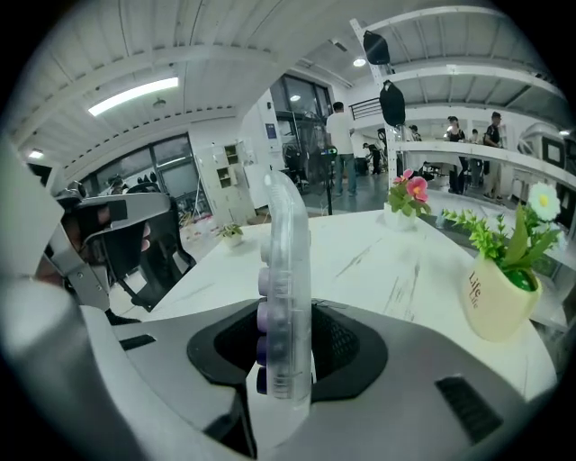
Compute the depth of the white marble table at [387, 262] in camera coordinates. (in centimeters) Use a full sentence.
The white marble table at [387, 262] is at a depth of 22.4 centimeters.
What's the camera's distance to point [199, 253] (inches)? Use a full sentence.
Point [199, 253] lies at roughly 84.0 inches from the camera.
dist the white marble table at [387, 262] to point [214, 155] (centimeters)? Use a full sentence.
A string stretched from the white marble table at [387, 262] to point [214, 155] would measure 317.4 centimeters.
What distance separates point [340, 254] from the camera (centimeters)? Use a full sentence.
Relative to the camera, point [340, 254] sits at a depth of 28.1 centimeters.
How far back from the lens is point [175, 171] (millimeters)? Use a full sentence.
The depth of point [175, 171] is 2451 millimeters.
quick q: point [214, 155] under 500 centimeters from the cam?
Yes
